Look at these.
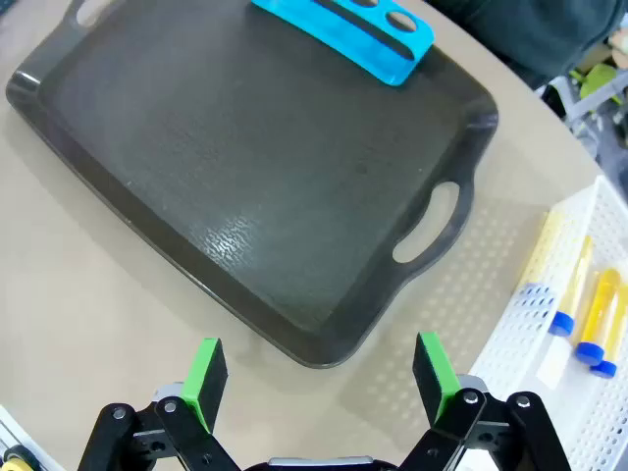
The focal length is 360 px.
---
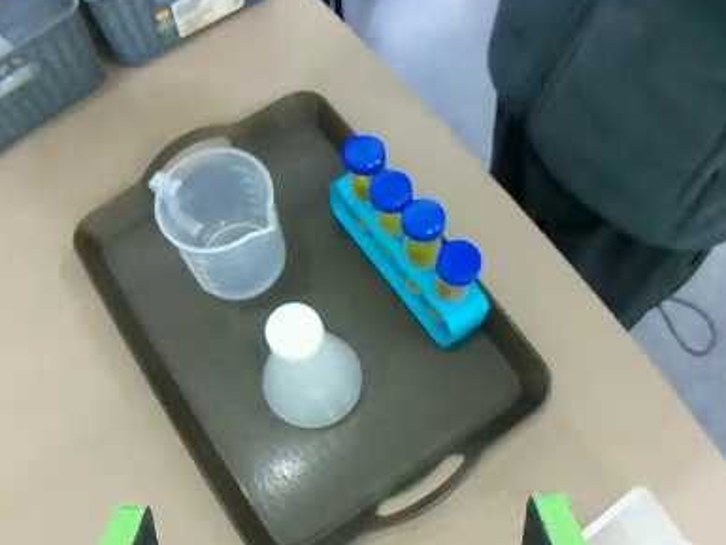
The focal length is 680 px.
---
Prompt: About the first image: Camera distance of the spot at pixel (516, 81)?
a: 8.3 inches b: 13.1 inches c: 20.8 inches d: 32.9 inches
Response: b

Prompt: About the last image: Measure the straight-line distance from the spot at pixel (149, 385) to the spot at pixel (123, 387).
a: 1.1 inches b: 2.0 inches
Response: b

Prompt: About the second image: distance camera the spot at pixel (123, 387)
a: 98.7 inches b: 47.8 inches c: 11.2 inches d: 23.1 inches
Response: d

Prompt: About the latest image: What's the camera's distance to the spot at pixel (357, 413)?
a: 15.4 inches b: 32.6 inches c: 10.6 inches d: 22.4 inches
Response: d

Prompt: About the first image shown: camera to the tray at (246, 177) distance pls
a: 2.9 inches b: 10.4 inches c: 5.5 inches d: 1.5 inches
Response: b

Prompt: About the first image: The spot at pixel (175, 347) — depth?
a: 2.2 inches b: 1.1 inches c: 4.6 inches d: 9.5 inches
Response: d

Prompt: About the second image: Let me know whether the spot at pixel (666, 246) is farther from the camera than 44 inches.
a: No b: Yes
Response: a

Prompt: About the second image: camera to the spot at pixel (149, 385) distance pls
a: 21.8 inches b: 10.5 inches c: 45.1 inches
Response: a

